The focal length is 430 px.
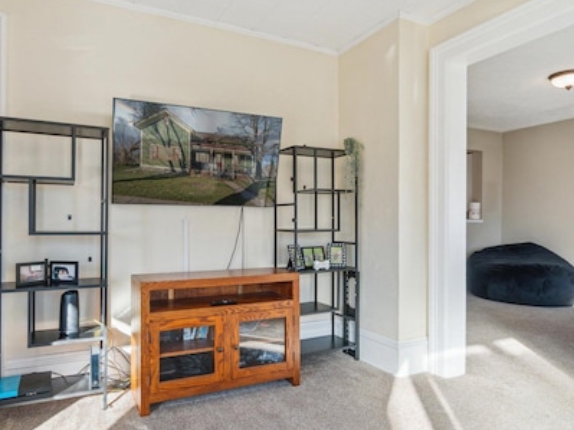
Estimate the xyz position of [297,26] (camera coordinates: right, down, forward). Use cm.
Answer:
(7, -146, 337)

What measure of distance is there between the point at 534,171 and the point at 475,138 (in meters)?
1.04

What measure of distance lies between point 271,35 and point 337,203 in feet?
4.91

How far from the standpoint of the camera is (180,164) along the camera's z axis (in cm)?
303

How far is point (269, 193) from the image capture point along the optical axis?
11.2 ft

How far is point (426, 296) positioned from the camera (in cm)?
324

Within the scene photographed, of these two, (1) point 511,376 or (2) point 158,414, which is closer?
(2) point 158,414

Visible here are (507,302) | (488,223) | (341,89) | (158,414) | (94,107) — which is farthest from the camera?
(488,223)

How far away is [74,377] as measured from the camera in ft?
8.85

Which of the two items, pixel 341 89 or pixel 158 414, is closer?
pixel 158 414

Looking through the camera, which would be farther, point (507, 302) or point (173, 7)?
point (507, 302)

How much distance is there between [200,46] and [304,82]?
36.4 inches

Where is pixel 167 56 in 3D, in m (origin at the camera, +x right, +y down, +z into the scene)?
(-0.88, -1.16, 3.14)

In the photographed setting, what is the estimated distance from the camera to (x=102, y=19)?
9.57ft

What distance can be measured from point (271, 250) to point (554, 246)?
17.7ft

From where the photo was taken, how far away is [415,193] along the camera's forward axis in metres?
3.22

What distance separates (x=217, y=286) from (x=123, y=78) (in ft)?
5.28

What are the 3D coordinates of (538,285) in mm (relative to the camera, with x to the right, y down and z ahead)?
(3225, 908, 5681)

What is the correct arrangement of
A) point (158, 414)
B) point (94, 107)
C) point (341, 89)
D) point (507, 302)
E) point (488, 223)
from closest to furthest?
point (158, 414), point (94, 107), point (341, 89), point (507, 302), point (488, 223)

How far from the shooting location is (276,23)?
3.32m

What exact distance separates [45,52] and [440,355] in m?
3.40

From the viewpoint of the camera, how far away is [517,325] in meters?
4.62

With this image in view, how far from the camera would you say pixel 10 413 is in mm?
2380
